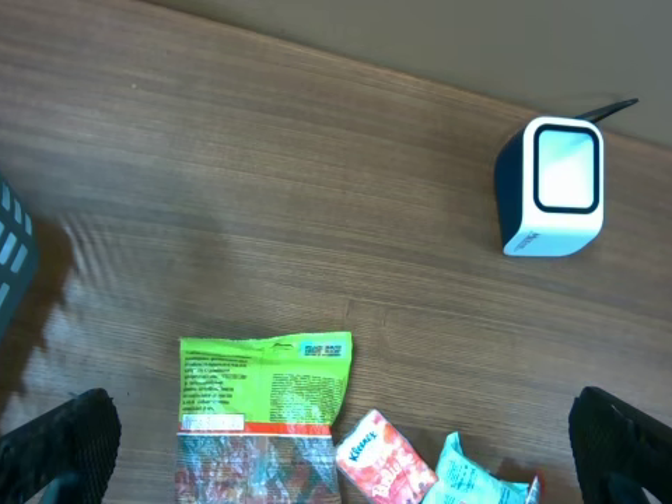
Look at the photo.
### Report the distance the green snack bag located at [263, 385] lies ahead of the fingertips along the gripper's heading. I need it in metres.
0.209 m

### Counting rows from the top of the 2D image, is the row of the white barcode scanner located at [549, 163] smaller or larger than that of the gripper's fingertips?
smaller

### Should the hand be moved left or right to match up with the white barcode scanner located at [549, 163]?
right

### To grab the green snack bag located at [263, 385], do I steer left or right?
left

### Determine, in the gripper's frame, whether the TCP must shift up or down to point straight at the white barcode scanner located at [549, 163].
down

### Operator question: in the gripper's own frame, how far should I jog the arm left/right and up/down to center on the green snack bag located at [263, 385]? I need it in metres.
0.066 m to the left, 0.183 m down

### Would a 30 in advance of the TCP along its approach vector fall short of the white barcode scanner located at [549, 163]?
no

